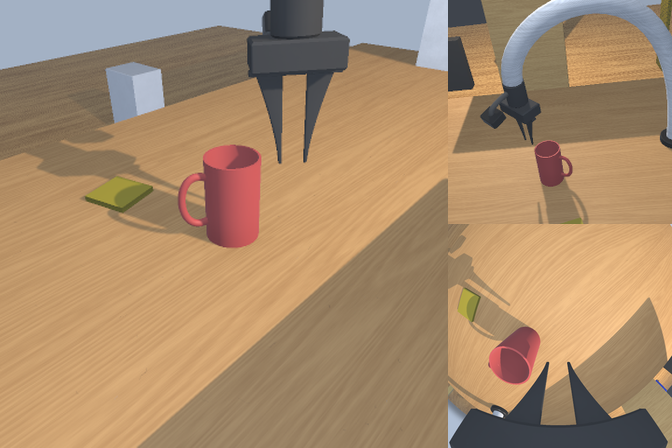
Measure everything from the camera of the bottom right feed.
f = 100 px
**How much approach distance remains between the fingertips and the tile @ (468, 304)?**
Approx. 7.7 cm

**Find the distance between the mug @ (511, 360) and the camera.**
Approx. 20.4 cm

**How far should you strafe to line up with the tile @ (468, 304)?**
24.3 cm left

